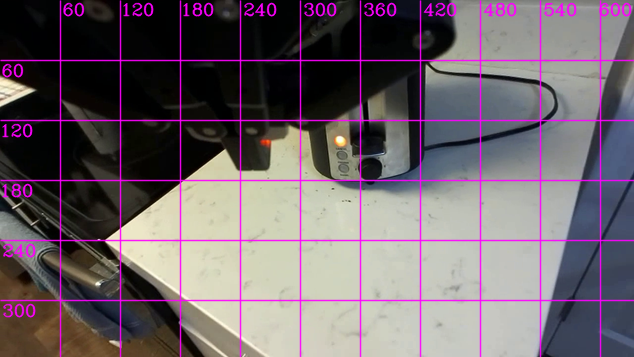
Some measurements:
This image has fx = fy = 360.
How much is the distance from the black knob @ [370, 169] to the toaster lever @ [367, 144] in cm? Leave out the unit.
2.9
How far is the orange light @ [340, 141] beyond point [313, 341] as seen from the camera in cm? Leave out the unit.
9.8
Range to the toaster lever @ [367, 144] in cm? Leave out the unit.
42.8
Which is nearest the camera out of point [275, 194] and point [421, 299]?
point [421, 299]
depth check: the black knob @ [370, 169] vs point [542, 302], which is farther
black knob @ [370, 169]
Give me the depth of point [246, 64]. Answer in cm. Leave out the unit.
8.7
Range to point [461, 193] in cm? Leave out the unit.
44.1
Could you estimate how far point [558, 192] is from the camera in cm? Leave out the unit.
41.9
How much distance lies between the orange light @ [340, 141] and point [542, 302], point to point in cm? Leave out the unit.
25.4
